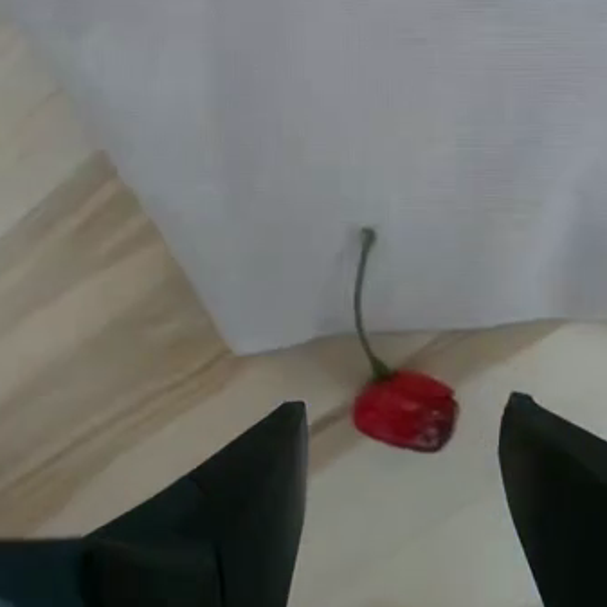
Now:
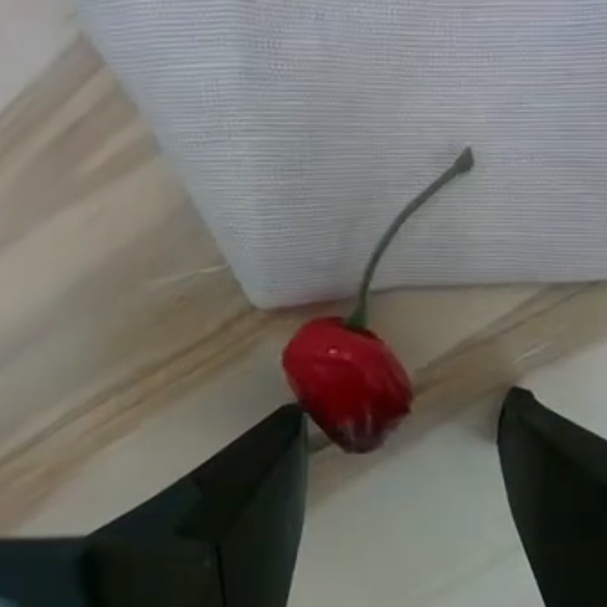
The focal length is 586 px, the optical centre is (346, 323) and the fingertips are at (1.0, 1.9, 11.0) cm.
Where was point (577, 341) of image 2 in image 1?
[469, 370]
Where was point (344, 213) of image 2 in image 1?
[298, 279]
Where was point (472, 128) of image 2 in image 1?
[388, 209]
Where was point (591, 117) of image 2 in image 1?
[472, 210]
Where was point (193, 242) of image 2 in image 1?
[183, 302]
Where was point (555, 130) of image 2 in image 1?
[447, 213]
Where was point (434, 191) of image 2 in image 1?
[365, 261]
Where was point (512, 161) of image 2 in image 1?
[419, 235]
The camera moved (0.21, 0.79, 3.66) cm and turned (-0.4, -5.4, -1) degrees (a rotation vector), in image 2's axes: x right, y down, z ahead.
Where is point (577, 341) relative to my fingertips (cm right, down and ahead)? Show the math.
In image 1: (469, 370)
Lens distortion: small
Without the rotation = (469, 370) rotated by (0.4, 5.4, 1) degrees = (527, 370)
Shift in x = 527 - 577 = -50 px
Pixels from centre = 527 - 346 = 181 px
Depth = (focal length · move right - pixels from centre · move ahead) / shift = (586 · 0.21 - 181 · 3.66) / (-50) = (123.06 - 662.46) / (-50) = -539.4 / (-50) = 10.8 cm
Right of the camera = (x - centre x) · depth / focal length = (577 - 346) · 10.8 / 586 = 4.3 cm
Down from the camera = (y - centre y) · depth / focal length = (341 - 323) · 10.8 / 586 = 0.3 cm
From the fingertips = (right, down, depth) - fingertips = (4.3, 0.3, 10.8) - (1.0, 1.9, 11.0) = (3.3, -1.6, -0.2) cm
Between the fingers? maybe
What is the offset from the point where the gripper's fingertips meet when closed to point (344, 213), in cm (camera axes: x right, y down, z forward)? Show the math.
In image 1: (298, 279)
Lens distortion: small
Without the rotation = (298, 279) rotated by (0.4, 5.4, 1) degrees = (354, 275)
Shift in y = 275 - 213 = 62 px
Pixels from centre = 275 - 323 = -48 px
Depth = (focal length · move down - pixels from centre · move ahead) / shift = (586 · 0.79 - (-48) · 3.66) / 62 = (462.94 - (-175.68)) / 62 = 638.62 / 62 = 10.3 cm
Right of the camera = (x - centre x) · depth / focal length = (344 - 346) · 10.3 / 586 = 0.0 cm
Down from the camera = (y - centre y) · depth / focal length = (213 - 323) · 10.3 / 586 = -1.9 cm
From the fingertips = (right, down, depth) - fingertips = (0.0, -1.9, 10.3) - (1.0, 1.9, 11.0) = (-1.0, -3.8, -0.7) cm
Between the fingers? no
